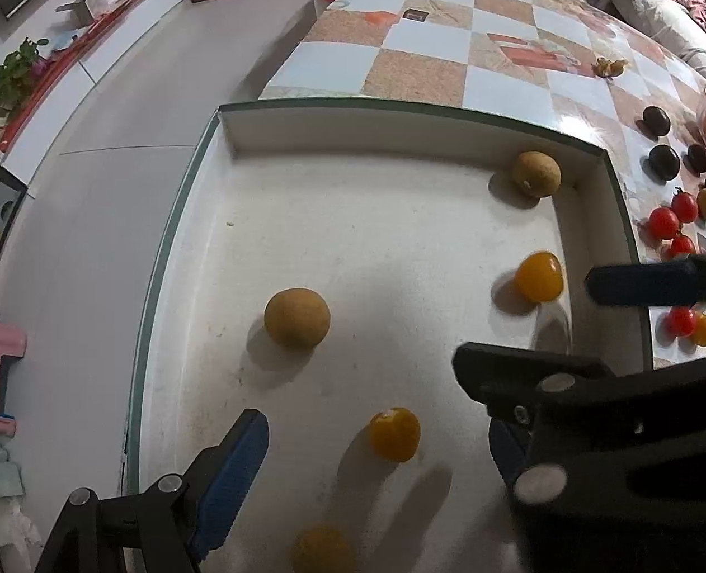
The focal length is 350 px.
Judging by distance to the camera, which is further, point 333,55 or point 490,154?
point 333,55

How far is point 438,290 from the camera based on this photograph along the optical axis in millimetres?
150

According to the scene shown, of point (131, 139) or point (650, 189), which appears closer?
point (650, 189)

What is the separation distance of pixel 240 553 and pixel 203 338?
0.10 m

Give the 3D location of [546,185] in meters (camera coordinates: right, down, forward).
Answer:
(0.096, -0.054, 0.151)

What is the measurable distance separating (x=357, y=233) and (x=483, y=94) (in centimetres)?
14.3

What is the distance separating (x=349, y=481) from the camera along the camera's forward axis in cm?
12.4

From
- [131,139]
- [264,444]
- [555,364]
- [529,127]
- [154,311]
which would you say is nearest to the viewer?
[555,364]

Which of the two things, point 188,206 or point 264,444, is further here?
point 188,206

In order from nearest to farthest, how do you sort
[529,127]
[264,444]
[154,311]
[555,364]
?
1. [555,364]
2. [264,444]
3. [154,311]
4. [529,127]

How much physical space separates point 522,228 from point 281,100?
13.8 cm

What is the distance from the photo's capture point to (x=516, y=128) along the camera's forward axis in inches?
5.89

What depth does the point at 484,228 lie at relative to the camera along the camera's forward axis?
0.526 feet

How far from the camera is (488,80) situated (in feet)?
0.67

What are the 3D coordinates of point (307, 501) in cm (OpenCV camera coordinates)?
(-2.0, 8.8, 12.2)

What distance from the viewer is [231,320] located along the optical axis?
150 millimetres

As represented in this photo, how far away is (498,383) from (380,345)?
0.07 m

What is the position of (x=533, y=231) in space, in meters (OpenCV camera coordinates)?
(0.092, -0.030, 0.160)

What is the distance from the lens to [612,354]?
0.13 metres

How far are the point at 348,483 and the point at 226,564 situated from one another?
75 millimetres

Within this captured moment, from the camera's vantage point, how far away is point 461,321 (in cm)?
14.5

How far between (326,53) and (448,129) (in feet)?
0.43

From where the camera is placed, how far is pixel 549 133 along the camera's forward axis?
14.7 centimetres
